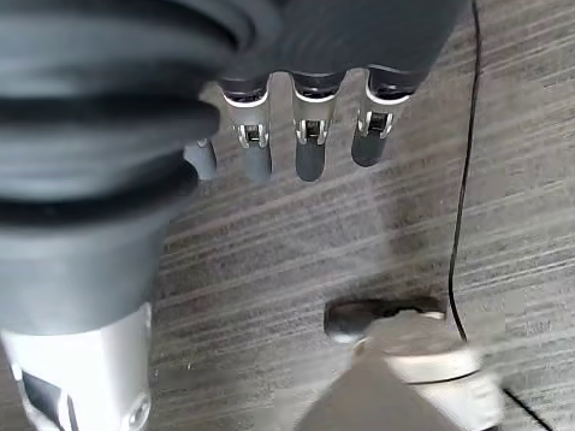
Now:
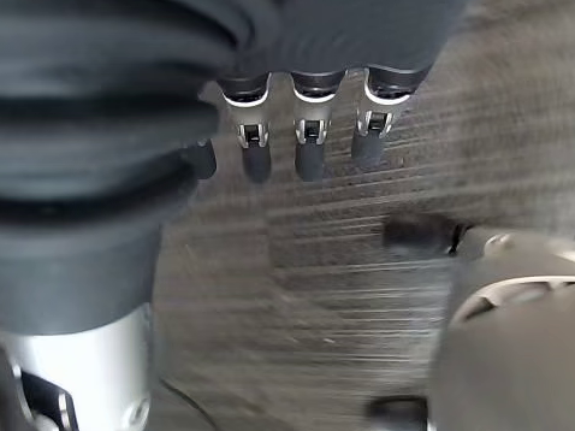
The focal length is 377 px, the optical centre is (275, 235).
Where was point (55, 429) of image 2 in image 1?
on the gripper
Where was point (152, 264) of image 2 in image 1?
on the gripper
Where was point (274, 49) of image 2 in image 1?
on the gripper
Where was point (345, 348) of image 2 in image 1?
[206, 372]
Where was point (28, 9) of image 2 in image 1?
on the gripper
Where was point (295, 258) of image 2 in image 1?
hidden
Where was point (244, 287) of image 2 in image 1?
hidden
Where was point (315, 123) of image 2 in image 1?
on the gripper
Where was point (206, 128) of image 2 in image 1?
on the gripper
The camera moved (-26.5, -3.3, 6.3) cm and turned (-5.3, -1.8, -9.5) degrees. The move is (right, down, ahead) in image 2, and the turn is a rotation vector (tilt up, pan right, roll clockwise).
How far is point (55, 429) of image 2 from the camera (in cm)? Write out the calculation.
Same point in image 1: it moves with the camera, so can't triangulate
Depth by eye ≈ 7.3 cm
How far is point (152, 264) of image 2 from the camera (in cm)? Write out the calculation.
Same point in image 1: it moves with the camera, so can't triangulate
Depth by eye ≈ 7.6 cm
